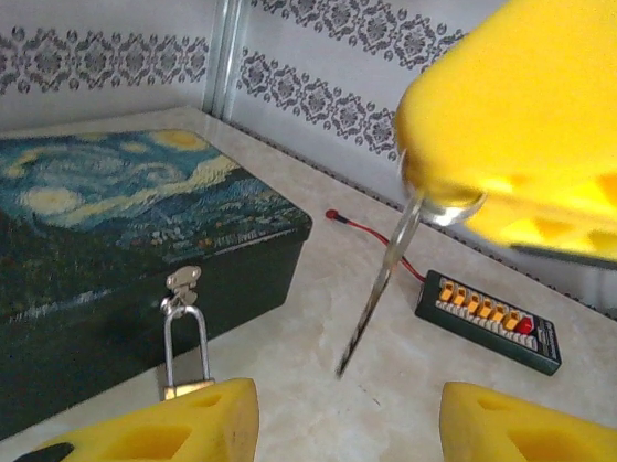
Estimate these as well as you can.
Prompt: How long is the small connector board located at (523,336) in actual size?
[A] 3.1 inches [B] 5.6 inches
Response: B

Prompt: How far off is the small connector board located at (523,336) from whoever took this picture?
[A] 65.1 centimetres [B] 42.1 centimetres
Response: B

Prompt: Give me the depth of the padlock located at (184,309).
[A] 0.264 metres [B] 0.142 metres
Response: A

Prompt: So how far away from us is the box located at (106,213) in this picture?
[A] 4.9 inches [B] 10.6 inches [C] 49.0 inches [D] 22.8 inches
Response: B

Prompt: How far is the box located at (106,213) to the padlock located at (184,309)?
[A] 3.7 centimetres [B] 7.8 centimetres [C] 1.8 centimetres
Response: B

